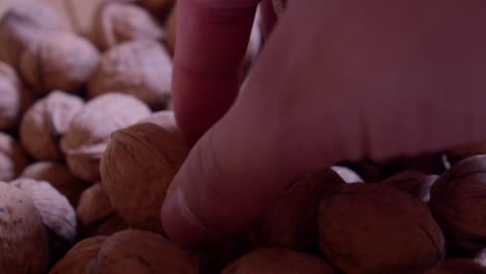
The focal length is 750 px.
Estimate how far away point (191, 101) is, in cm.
26.8
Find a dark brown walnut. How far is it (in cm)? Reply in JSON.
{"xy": [141, 171], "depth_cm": 24.3}
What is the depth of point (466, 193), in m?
0.235
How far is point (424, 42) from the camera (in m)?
0.176
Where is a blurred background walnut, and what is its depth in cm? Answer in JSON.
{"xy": [135, 73], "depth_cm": 34.5}
